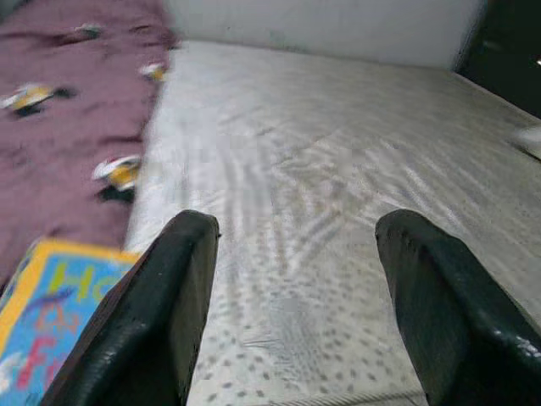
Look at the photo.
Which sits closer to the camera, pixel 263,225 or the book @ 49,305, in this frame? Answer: the book @ 49,305
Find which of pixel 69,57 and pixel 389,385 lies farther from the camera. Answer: pixel 69,57
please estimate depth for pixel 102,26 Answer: 101.7 centimetres
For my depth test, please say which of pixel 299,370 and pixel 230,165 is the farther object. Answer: pixel 230,165
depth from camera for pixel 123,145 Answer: 60.4 centimetres
